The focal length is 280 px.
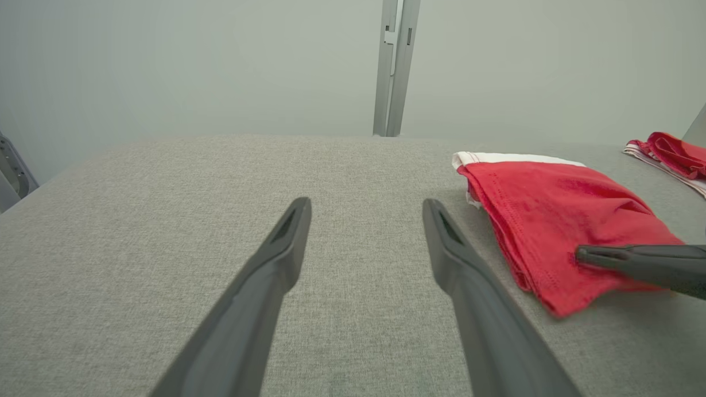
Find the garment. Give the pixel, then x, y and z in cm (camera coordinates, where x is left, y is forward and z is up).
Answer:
(553, 224), at (-16.3, 22.3, -2.1)

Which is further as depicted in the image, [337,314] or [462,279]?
[337,314]

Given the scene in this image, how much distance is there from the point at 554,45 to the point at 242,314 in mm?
886

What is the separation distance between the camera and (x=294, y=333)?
0.608 ft

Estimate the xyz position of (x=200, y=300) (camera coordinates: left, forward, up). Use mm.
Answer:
(109, 201, -73)

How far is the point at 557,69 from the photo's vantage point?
0.689 meters

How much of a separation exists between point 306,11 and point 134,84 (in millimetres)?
454

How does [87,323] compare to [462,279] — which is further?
[87,323]

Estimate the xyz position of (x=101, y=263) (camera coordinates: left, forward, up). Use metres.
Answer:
(0.204, 0.224, -0.053)

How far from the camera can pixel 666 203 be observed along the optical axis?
0.321m

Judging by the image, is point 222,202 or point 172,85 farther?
point 172,85

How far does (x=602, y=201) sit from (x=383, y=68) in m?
0.565

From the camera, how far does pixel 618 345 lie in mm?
185

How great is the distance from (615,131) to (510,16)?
519mm

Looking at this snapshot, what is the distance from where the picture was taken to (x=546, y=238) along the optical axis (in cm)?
21.8

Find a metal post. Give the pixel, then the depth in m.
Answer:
(395, 63), 0.670 m

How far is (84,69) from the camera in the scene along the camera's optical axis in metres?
0.633

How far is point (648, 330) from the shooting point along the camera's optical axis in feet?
0.630

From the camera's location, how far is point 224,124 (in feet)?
2.421
